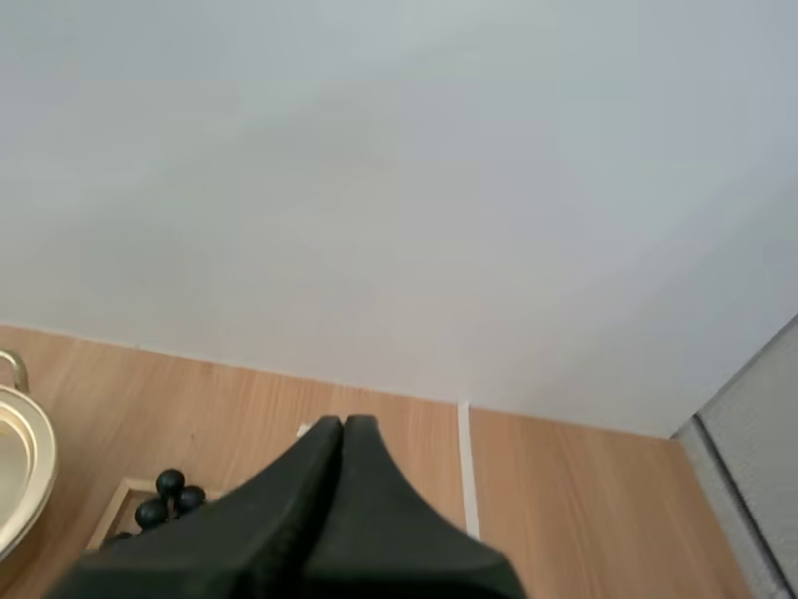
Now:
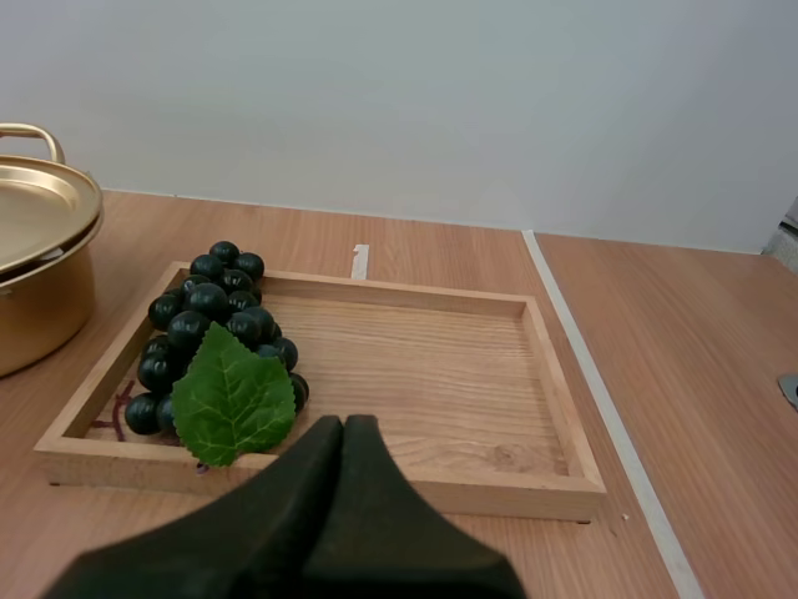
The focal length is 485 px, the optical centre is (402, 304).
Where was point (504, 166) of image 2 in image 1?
[445, 357]
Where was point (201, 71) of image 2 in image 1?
[166, 264]
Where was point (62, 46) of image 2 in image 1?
[35, 233]
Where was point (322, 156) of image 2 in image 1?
[278, 333]
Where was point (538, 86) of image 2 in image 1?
[480, 308]
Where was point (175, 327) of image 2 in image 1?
out of view
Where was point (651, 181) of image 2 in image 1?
[577, 380]
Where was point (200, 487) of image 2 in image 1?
out of view
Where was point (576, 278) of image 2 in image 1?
[494, 474]
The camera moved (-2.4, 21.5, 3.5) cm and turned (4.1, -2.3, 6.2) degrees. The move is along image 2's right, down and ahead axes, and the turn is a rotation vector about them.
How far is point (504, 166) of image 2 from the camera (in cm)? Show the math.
Match in image 1: (445, 357)
Lens distortion: small
Corrected for the turn = (445, 357) rotated by (-4.1, 2.3, -6.2) degrees = (473, 387)
Shift in y = 387 - 166 = 221 px
Pixels from centre = 387 - 304 = 83 px
Depth = (focal length * move down - pixels from centre * move ahead) / shift = (485 * 21.5 - 83 * 3.5) / 221 = (10427.5 - 290.5) / 221 = 10137 / 221 = 45.9 cm
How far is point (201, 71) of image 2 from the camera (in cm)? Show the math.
Match in image 1: (166, 264)
Lens distortion: small
Corrected for the turn = (166, 264) rotated by (-4.1, 2.3, -6.2) degrees = (189, 323)
Shift in y = 323 - 71 = 252 px
Pixels from centre = 323 - 304 = 19 px
Depth = (focal length * move down - pixels from centre * move ahead) / shift = (485 * 21.5 - 19 * 3.5) / 252 = (10427.5 - 66.5) / 252 = 10361 / 252 = 41.1 cm
